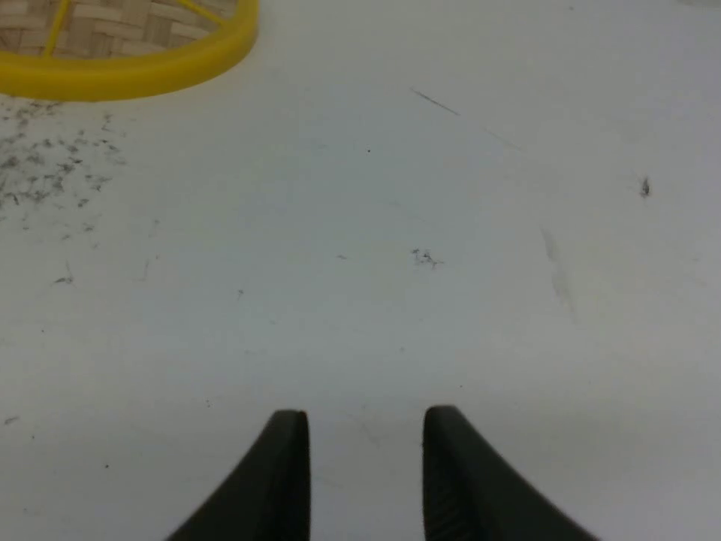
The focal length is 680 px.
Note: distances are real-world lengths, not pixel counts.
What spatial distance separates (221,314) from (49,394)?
2.78 inches

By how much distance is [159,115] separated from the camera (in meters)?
0.380

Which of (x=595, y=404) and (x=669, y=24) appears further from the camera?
(x=669, y=24)

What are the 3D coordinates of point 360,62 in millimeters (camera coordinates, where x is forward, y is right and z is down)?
(452, 0, -137)

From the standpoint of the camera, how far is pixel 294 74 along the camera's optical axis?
43.2 centimetres

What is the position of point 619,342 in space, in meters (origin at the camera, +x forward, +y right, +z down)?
(0.292, 0.109, 0.030)

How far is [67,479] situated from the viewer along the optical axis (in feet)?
0.716

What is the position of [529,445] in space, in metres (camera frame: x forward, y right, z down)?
(0.249, 0.061, 0.064)

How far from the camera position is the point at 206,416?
0.242 m

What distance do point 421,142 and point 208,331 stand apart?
0.181m

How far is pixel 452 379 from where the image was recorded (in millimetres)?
267

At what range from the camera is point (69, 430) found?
0.231 meters

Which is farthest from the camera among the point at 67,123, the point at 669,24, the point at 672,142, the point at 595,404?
the point at 669,24

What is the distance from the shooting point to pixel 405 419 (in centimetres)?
25.1

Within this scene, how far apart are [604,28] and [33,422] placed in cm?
48.8

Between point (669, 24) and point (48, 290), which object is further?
point (669, 24)

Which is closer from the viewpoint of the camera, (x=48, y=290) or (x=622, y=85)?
(x=48, y=290)

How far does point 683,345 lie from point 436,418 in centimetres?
22.3

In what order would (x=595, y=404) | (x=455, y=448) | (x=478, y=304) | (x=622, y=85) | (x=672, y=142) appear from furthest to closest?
(x=622, y=85)
(x=672, y=142)
(x=478, y=304)
(x=595, y=404)
(x=455, y=448)

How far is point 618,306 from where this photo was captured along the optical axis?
0.308 metres

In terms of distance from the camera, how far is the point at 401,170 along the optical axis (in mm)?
367

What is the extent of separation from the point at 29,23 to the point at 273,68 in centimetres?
14.3

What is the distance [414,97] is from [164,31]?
15.6 centimetres
